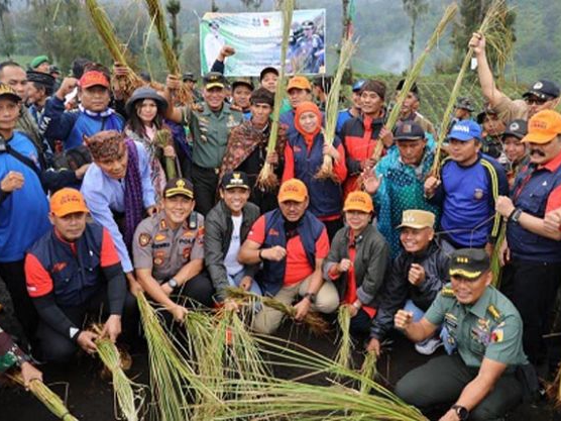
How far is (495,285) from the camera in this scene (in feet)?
11.6

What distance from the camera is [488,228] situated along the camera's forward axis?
3.62 m

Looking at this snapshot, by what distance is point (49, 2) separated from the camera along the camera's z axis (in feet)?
17.4

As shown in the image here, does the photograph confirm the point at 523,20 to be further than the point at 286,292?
Yes

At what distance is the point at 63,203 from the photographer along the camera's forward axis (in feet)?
10.3

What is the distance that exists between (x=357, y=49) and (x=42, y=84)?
3.32m

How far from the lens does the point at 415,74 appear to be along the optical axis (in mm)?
3995

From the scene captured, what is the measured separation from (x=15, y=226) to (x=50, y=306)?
0.59m

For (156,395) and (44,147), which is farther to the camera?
(44,147)

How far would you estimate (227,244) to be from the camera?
395cm

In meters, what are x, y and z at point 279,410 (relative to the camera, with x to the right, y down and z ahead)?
(0.00, 0.82, 2.01)

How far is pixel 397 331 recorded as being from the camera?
3931 mm

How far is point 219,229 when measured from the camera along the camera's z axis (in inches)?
153

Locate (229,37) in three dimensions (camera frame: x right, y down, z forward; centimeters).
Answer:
(-102, -346, 987)

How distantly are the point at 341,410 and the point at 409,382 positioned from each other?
1.00 meters

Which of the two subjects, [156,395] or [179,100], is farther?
[179,100]

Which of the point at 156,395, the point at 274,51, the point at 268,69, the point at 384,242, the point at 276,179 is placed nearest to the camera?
the point at 156,395

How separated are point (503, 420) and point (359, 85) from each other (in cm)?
319

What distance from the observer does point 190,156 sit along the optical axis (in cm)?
463

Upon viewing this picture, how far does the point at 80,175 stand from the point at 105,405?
166 cm

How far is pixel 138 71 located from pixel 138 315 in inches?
89.5

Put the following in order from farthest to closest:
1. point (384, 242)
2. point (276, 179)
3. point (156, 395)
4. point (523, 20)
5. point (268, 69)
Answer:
point (523, 20) → point (268, 69) → point (276, 179) → point (384, 242) → point (156, 395)

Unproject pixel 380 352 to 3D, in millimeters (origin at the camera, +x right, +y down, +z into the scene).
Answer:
(760, 1075, 3696)
